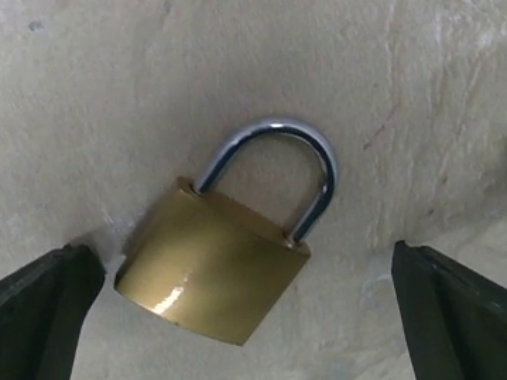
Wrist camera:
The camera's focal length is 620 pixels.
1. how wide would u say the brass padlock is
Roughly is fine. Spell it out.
four centimetres
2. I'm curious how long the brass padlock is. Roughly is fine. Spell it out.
six centimetres
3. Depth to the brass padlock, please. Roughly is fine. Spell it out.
fifteen centimetres
